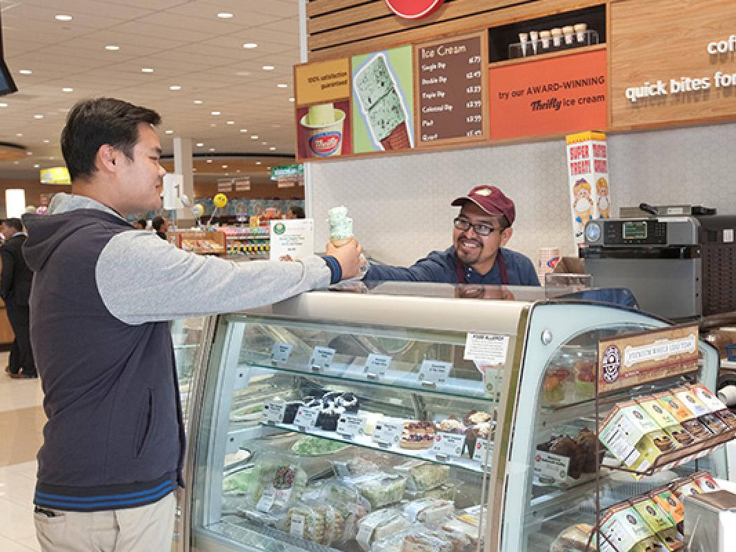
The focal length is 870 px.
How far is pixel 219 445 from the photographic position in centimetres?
233

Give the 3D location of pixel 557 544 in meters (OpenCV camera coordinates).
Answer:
(0.37, 0.52, 1.68)

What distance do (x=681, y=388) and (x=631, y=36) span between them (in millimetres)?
2907

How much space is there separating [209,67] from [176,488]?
936 centimetres

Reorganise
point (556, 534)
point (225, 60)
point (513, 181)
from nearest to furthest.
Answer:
1. point (556, 534)
2. point (513, 181)
3. point (225, 60)

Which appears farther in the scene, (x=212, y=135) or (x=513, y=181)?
(x=212, y=135)

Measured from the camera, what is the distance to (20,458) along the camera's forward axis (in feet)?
19.8

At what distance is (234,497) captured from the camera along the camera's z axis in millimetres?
2386

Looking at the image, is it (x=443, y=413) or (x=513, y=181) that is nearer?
(x=443, y=413)

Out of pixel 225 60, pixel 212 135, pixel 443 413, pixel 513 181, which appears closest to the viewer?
pixel 443 413

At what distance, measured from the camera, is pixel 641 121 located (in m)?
4.24

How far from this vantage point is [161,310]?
1.81 meters

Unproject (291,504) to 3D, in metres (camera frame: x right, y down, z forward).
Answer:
(-0.20, 0.60, 2.31)

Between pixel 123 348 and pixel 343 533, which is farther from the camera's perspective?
pixel 343 533

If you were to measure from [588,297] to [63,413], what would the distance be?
1123 millimetres

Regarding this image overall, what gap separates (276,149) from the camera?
22.2 meters

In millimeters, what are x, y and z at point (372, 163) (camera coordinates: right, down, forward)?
(34, -746, 5818)

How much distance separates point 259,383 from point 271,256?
1.16 ft

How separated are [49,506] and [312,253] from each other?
906 mm

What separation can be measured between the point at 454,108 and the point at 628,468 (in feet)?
12.2

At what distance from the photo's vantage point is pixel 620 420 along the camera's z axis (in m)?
1.57

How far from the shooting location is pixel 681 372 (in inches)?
69.6

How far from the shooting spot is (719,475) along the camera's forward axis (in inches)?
81.1
